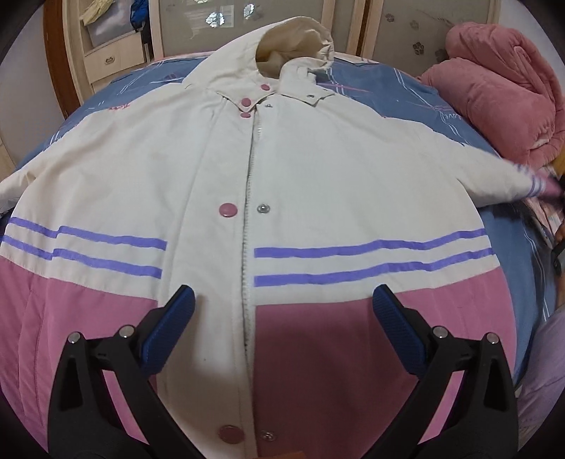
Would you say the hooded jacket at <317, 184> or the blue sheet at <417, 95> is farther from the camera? The blue sheet
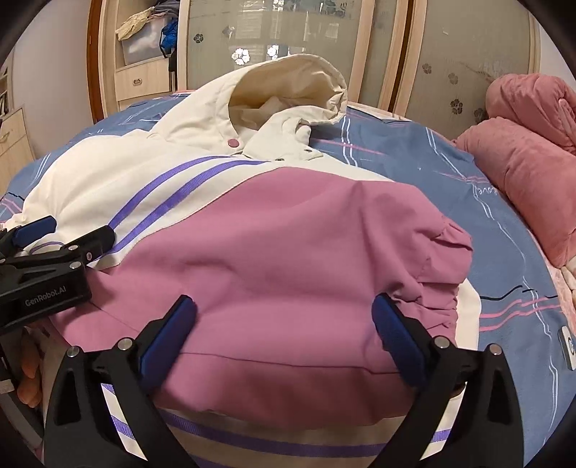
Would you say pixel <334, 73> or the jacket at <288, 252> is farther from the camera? Pixel <334, 73>
